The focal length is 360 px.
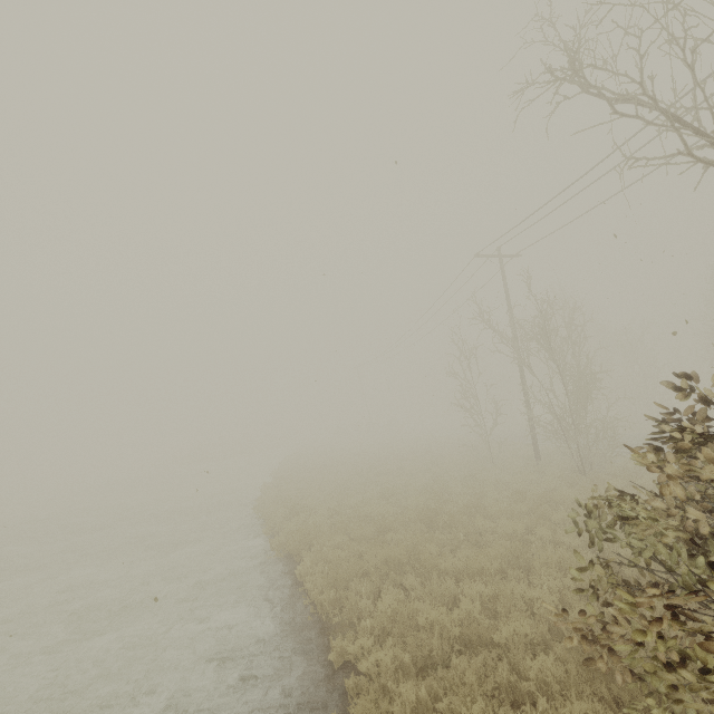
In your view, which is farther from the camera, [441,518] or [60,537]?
[60,537]

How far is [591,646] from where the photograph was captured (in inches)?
161

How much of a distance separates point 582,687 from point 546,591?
235 cm

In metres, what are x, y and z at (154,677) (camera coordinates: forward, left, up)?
(6.43, 3.65, -5.78)

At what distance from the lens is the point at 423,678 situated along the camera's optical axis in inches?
207

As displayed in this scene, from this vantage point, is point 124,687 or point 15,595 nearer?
point 124,687

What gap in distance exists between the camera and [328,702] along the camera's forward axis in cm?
509

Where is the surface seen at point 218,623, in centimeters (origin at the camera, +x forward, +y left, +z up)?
(782, 304, -583)

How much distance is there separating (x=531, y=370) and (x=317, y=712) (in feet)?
52.2

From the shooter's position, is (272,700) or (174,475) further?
(174,475)

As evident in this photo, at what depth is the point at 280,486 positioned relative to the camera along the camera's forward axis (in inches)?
744

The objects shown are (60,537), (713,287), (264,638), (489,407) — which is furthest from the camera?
(489,407)

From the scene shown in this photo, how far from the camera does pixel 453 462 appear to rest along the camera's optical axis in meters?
21.2

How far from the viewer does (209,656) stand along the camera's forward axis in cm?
672

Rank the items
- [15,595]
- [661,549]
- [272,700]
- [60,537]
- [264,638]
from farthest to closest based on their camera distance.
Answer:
[60,537] → [15,595] → [264,638] → [272,700] → [661,549]

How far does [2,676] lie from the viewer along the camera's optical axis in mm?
7051

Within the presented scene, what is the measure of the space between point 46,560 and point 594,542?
60.0 feet

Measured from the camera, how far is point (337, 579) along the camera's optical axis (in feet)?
25.4

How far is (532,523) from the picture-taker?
10.0 m

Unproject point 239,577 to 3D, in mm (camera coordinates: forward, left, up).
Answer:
(9969, 3287, -6153)

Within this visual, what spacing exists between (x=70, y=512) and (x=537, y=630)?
28.0 m
